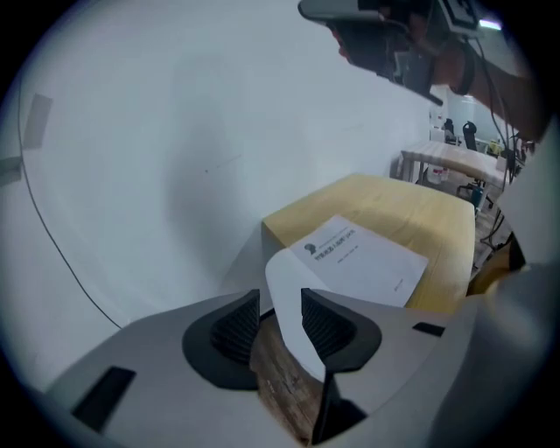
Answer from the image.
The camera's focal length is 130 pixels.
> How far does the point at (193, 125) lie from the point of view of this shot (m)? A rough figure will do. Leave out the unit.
0.31
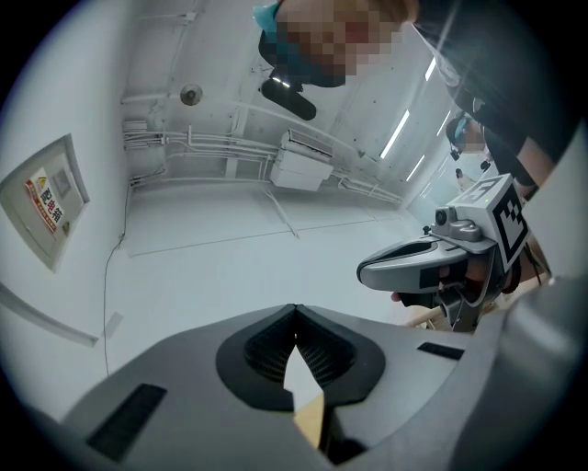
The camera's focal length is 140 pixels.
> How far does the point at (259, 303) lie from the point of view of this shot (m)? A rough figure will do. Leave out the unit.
0.96
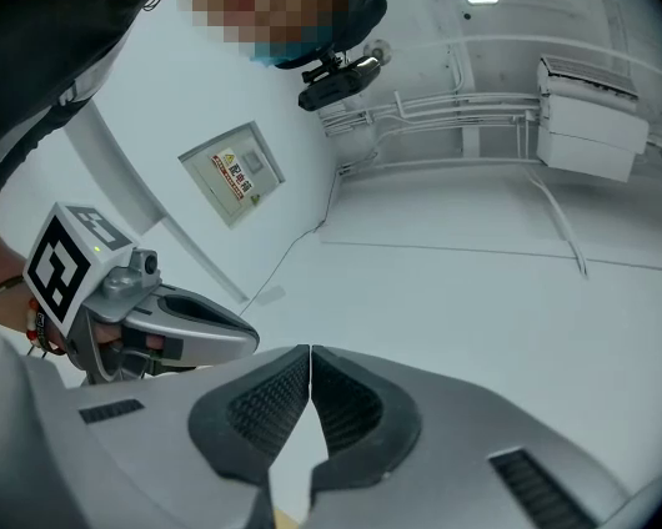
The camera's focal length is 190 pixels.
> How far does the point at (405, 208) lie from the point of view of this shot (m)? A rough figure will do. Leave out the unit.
1.39
